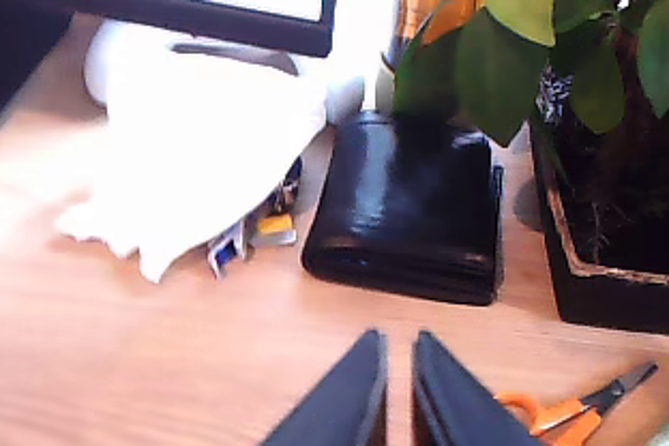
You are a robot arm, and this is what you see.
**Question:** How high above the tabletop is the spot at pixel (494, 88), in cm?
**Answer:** It's 11.7 cm up.

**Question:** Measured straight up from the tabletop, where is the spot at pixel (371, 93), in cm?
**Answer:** Its height is 1.9 cm.

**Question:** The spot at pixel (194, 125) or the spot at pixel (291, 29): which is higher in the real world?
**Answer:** It's the spot at pixel (291, 29).

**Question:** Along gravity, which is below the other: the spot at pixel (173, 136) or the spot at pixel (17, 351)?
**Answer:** The spot at pixel (17, 351) is lower.

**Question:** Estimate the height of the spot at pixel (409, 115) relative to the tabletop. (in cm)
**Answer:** Its height is 2.8 cm.

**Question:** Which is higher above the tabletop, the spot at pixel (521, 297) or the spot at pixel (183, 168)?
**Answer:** The spot at pixel (183, 168) is higher.

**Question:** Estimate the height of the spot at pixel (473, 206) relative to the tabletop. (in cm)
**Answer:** It's 2.4 cm up.

